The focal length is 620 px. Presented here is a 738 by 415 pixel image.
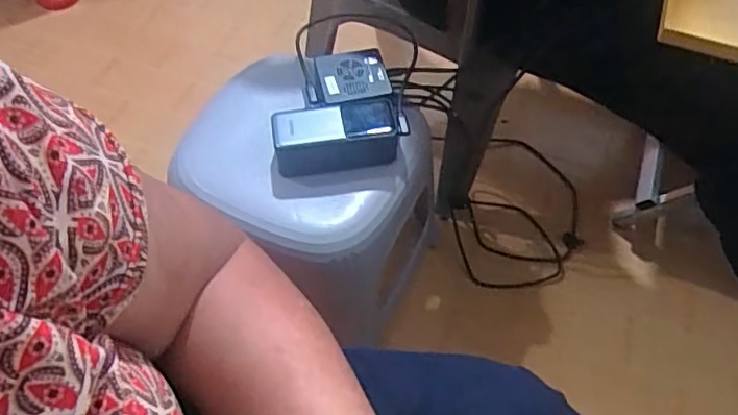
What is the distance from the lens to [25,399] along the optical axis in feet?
0.607

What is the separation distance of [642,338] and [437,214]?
33.7cm

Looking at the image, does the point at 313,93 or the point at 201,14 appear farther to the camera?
the point at 201,14

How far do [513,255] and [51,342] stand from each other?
80.8 centimetres

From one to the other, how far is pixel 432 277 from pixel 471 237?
0.090m

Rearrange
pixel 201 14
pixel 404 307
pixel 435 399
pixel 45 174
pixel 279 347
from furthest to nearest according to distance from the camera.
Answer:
pixel 201 14 → pixel 404 307 → pixel 435 399 → pixel 279 347 → pixel 45 174

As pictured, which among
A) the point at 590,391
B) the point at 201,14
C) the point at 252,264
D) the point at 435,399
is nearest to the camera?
the point at 252,264

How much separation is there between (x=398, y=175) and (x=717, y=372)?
53.9 centimetres

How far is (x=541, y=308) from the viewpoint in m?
0.876

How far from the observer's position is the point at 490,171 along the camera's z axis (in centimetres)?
101.7

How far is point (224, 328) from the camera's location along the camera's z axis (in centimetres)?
29.1

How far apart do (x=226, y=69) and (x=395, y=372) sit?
785 mm

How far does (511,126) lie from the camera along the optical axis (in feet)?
3.682

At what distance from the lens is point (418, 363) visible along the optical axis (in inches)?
16.95

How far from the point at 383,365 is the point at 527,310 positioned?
50.1 cm

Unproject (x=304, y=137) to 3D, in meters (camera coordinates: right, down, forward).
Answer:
(-0.063, -0.070, 0.611)

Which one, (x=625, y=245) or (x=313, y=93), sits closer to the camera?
(x=313, y=93)

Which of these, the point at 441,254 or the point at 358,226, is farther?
the point at 441,254

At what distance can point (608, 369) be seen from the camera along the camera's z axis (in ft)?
2.716

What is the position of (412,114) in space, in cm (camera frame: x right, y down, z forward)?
(5.0, -10.8, 71.3)

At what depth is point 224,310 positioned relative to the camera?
0.294 metres

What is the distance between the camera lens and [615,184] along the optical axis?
1.022 m

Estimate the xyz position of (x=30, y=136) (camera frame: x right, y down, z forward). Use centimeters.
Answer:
(-11.5, -2.4, 21.0)
